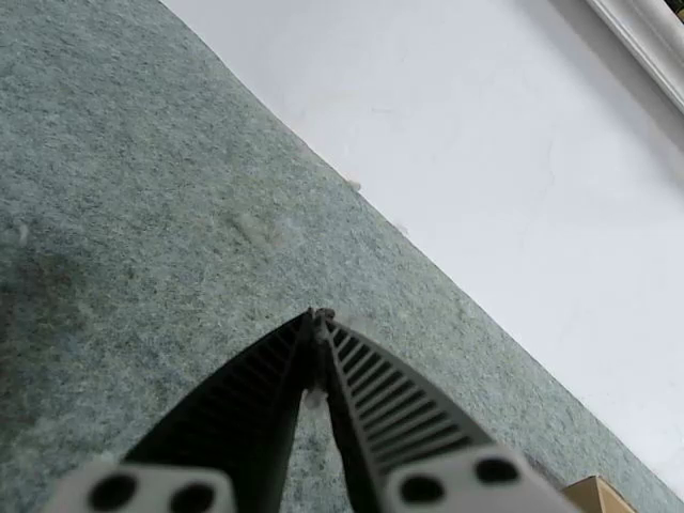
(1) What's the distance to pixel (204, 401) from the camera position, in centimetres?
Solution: 9.6 centimetres
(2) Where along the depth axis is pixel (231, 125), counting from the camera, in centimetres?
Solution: 38.0 centimetres
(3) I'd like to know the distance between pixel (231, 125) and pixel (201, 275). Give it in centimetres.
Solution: 16.2 centimetres
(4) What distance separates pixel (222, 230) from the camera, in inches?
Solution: 11.8 inches
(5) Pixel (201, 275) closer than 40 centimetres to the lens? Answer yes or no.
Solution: yes
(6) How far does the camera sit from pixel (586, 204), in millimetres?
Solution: 419 millimetres
